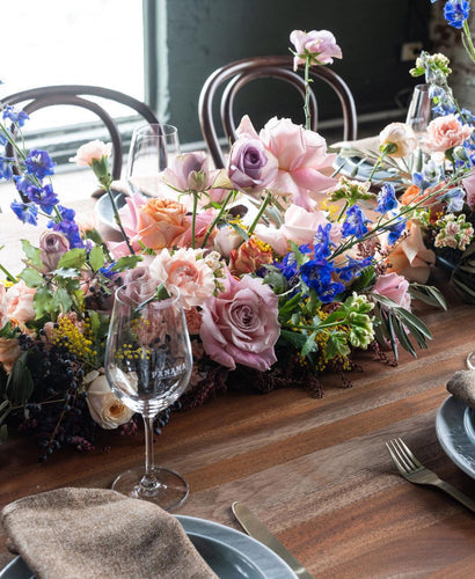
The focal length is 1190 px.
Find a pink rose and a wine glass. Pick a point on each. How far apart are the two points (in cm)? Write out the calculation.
Pink rose: at (294, 159), depth ≈ 131.6 cm
Wine glass: at (148, 376), depth ≈ 113.5 cm
Gap in the image plane ≈ 27.1 cm
Depth gap = 131.6 − 113.5 = 18.1 cm
Distance = √(gap in the image plane² + depth gap²) = √(27.1² + 18.1²) = 32.6 cm
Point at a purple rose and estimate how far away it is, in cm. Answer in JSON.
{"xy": [241, 324], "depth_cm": 135.2}
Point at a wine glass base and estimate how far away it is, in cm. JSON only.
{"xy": [156, 495], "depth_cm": 122.5}
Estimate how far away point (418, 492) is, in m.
1.248
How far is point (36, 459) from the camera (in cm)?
128.0
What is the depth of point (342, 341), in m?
1.386
